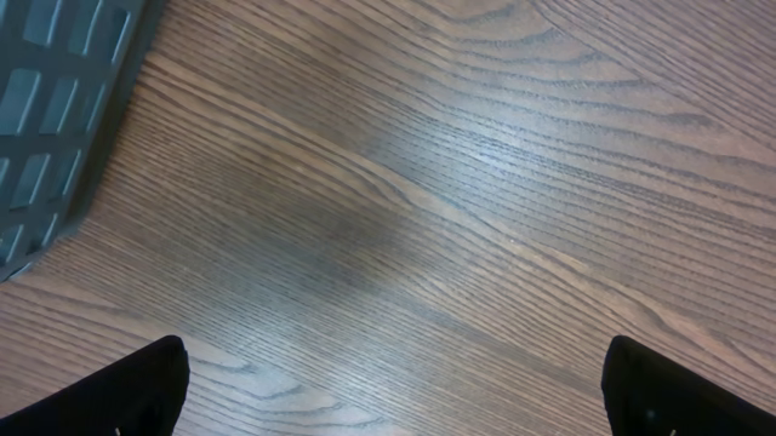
The end effector points straight at the basket at (49,110) after shifting 5 in to the left and 2 in up.
The basket at (49,110) is at a depth of 6 in.
